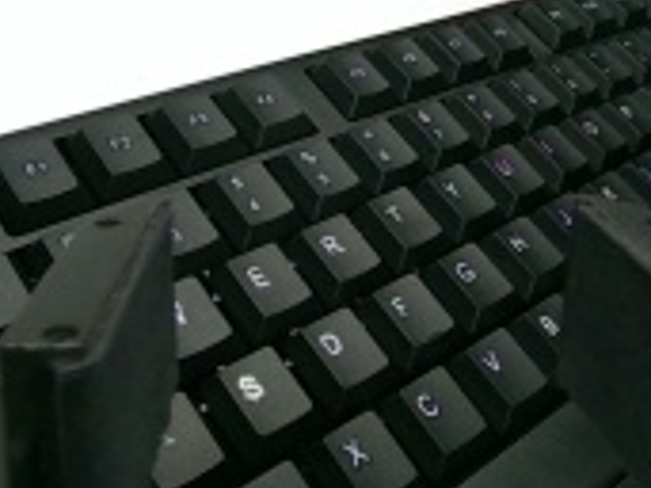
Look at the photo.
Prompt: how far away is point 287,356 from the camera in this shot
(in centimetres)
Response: 15.3 cm

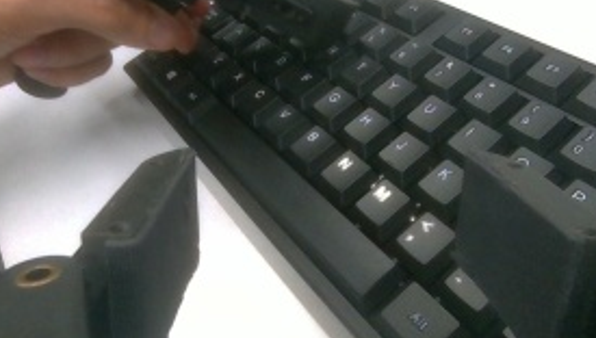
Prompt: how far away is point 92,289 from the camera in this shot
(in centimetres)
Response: 6.6 cm

